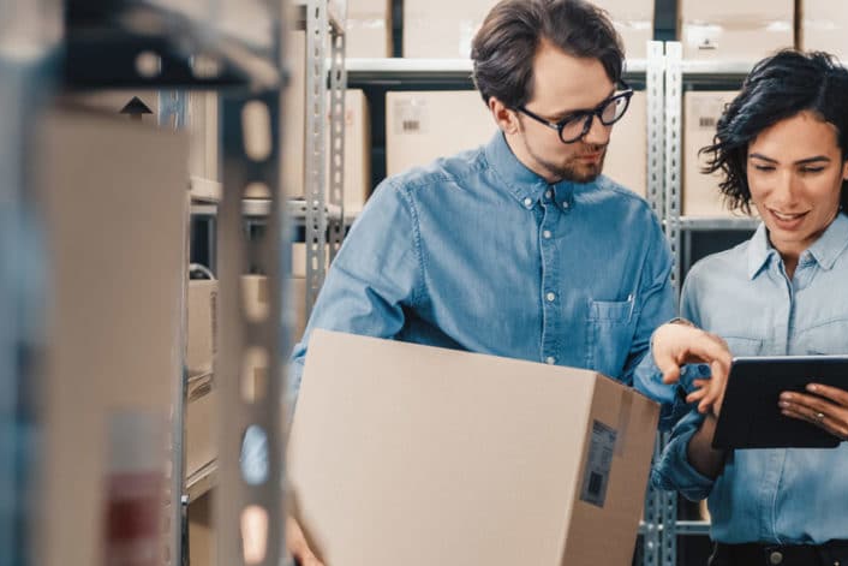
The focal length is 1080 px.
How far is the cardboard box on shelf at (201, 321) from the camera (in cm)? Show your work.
Opposite edges: (201, 279), (200, 373)
Actual span: about 19.2 cm
Span in the image = sqrt((201 - 200)^2 + (373 - 279)^2) = 94 px
Depth = focal length * actual span / span in the image = 1080 * 19.2 / 94 = 220.6 cm
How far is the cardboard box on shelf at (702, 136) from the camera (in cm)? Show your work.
Opposite edges: (707, 91), (712, 217)
Actual span: about 33.3 cm
Span in the image = sqrt((712 - 707)^2 + (217 - 91)^2) = 126 px
Depth = focal length * actual span / span in the image = 1080 * 33.3 / 126 = 285.4 cm
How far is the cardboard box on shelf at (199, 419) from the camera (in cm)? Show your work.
Opposite edges: (201, 374), (199, 470)
Actual span: about 20.5 cm
Span in the image = sqrt((201 - 199)^2 + (470 - 374)^2) = 96 px
Depth = focal length * actual span / span in the image = 1080 * 20.5 / 96 = 230.6 cm
